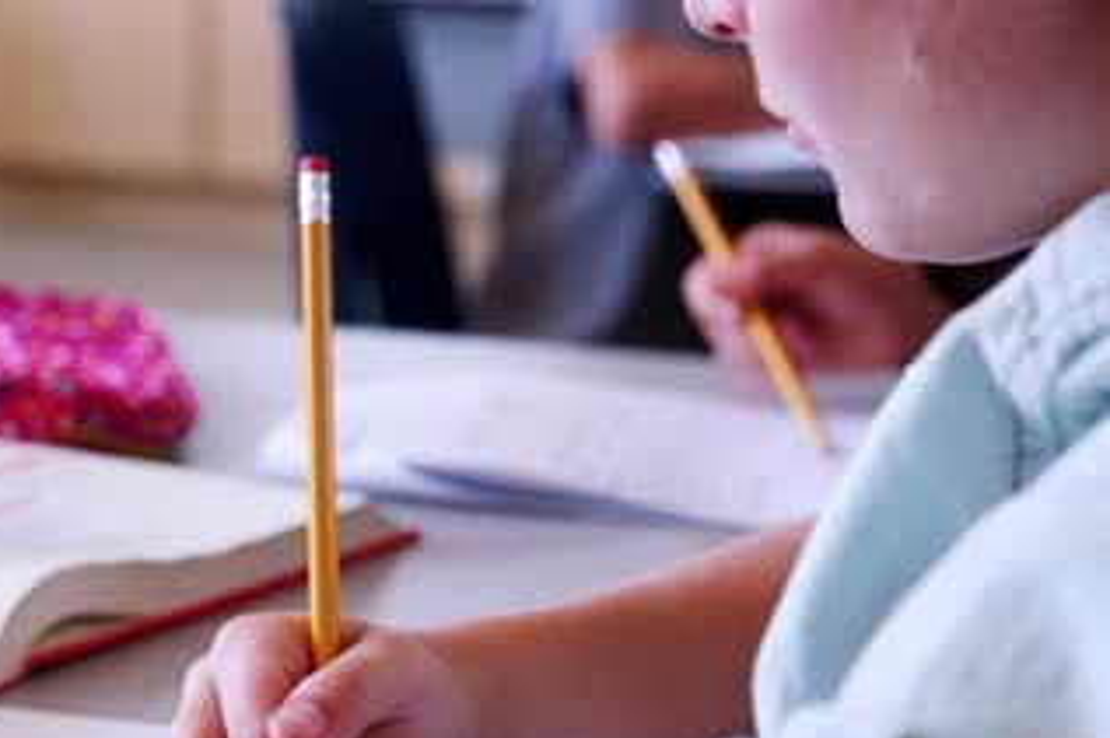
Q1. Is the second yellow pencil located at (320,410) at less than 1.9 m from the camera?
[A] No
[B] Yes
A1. [B] Yes

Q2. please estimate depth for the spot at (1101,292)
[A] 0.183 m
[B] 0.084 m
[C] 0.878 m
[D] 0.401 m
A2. [C] 0.878 m

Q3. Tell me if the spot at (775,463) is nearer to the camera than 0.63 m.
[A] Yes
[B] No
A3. [B] No

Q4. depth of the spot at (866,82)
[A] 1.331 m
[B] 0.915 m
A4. [B] 0.915 m

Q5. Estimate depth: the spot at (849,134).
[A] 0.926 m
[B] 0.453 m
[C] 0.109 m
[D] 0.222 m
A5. [A] 0.926 m

